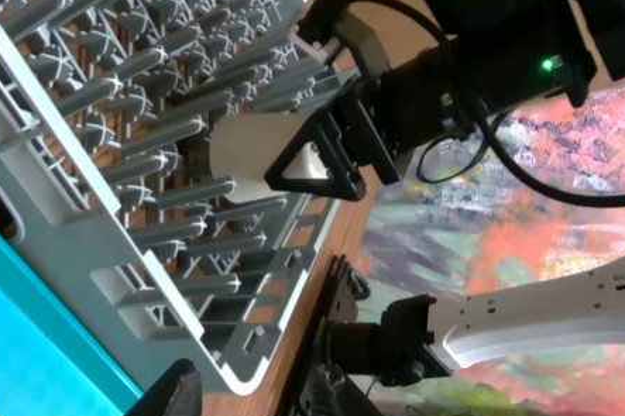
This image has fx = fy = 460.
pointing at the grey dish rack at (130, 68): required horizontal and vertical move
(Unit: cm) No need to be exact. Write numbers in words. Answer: left by nine centimetres and up by three centimetres
